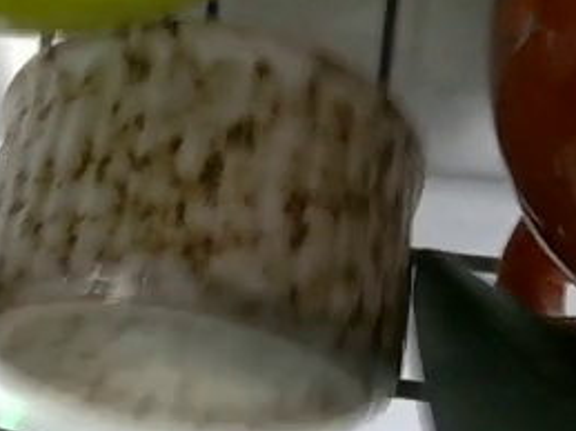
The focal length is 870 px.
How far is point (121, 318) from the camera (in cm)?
11.3
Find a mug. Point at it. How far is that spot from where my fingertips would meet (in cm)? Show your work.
Where the fingertips would meet: pixel (188, 262), depth ~ 14.9 cm
Mug: pixel (190, 263), depth ~ 11.1 cm
Forward = object depth - fingertip depth = 11.1 - 14.9 = -3.8 cm
Right of the fingertips ~ 0.2 cm
Down from the fingertips ~ -0.4 cm
Straight-line distance = sqrt(forward**2 + right**2 + down**2) = sqrt((-3.8)**2 + 0.2**2 + (-0.4)**2) = 3.8 cm
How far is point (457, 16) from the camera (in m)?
0.166
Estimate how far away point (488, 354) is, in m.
0.111
